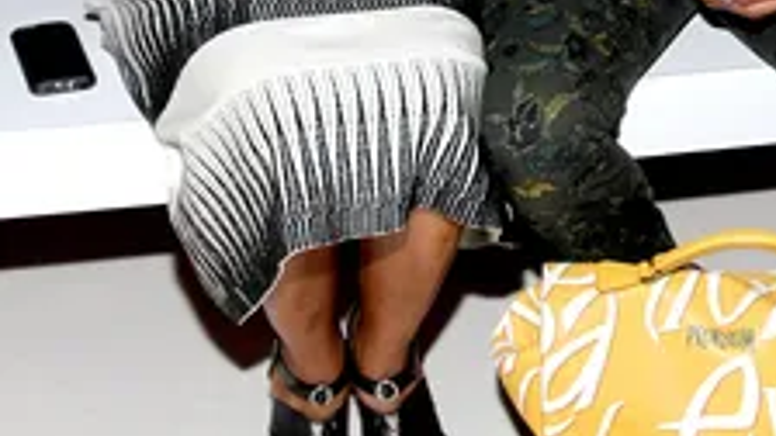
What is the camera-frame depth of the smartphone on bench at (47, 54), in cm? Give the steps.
Opposite edges: (42, 22), (64, 94)
True size across the view: about 8.2 cm
Size in pixels = sqrt((64 - 42)^2 + (94 - 22)^2) = 75 px
Focal length: about 2240 px
Distance = focal length * true size / size in pixels = 2240 * 8.2 / 75 = 244.9 cm
